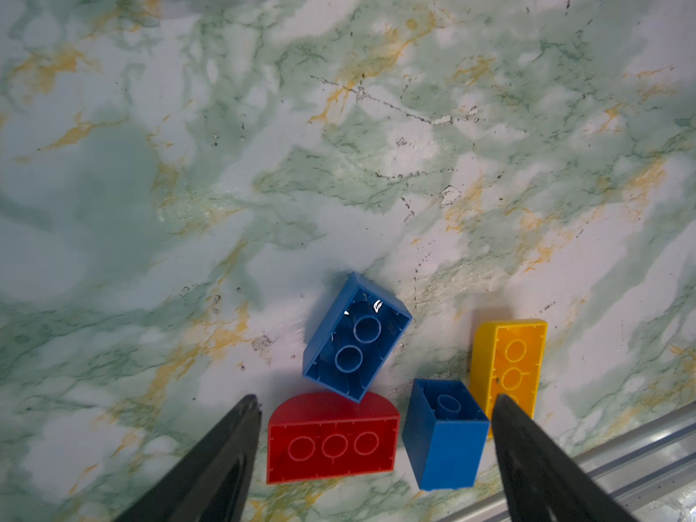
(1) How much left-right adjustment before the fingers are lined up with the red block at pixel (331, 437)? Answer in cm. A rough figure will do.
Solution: left: 2 centimetres
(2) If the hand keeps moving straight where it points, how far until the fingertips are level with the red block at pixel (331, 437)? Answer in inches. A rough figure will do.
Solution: 1 inch
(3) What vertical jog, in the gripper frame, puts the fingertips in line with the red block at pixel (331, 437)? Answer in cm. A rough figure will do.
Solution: down: 6 centimetres
